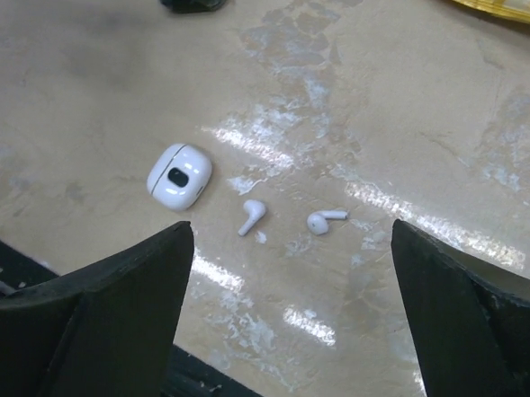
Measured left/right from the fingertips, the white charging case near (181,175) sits 4 inches left.
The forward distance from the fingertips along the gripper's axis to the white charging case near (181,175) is 4 inches.
